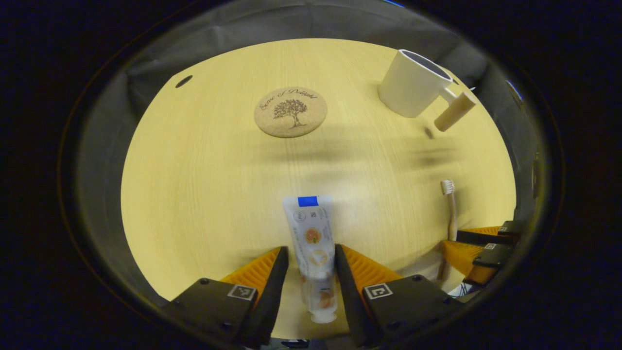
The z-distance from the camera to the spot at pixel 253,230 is 0.150 m.
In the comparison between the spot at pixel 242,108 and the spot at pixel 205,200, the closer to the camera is the spot at pixel 205,200.
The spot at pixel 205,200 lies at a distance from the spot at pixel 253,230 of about 0.076 m.
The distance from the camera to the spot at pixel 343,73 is 0.221 m.
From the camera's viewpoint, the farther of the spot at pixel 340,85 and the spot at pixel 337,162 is the spot at pixel 340,85.
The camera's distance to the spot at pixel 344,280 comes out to 0.092 m.
